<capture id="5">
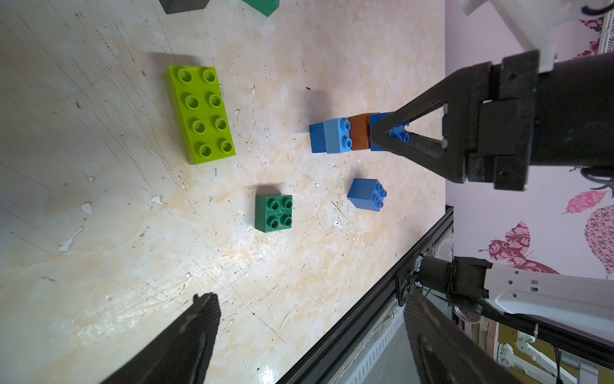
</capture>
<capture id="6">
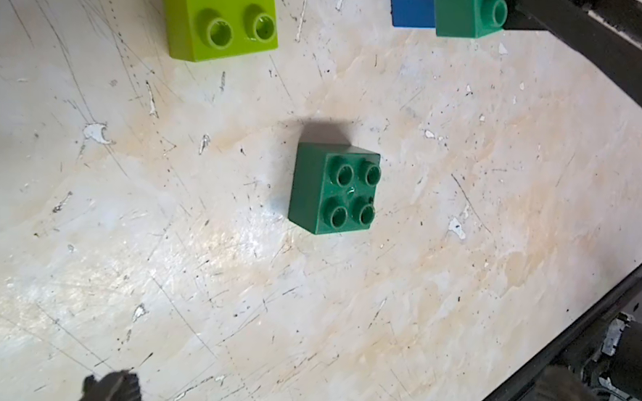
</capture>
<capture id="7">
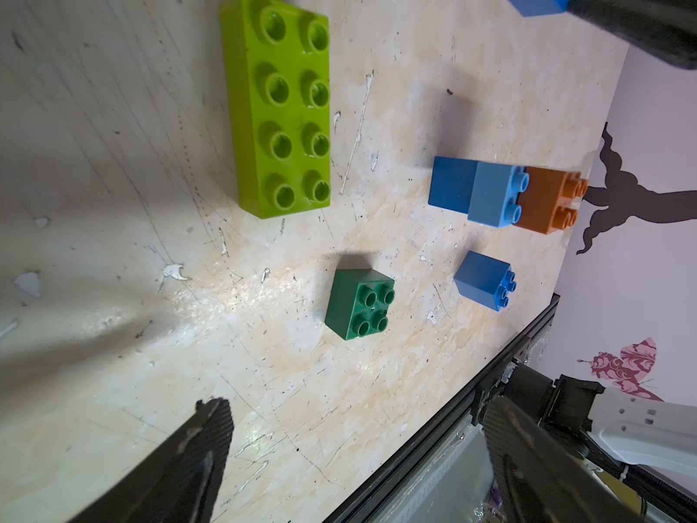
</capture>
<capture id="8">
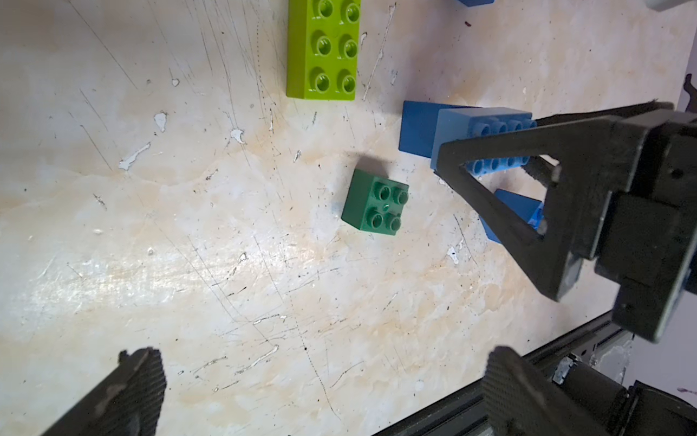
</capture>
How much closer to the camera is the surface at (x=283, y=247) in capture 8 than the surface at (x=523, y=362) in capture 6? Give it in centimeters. 18.7 cm
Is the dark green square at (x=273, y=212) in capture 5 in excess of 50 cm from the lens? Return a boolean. false
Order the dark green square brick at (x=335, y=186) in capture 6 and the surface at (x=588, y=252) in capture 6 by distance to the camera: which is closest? the dark green square brick at (x=335, y=186) in capture 6
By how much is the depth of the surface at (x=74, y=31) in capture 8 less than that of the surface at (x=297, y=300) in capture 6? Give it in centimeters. 10.4 cm
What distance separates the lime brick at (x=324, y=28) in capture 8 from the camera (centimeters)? around 16.4 cm
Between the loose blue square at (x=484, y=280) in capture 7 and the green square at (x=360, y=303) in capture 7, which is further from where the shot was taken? the loose blue square
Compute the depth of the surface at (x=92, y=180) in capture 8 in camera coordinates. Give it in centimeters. around 14.1 cm
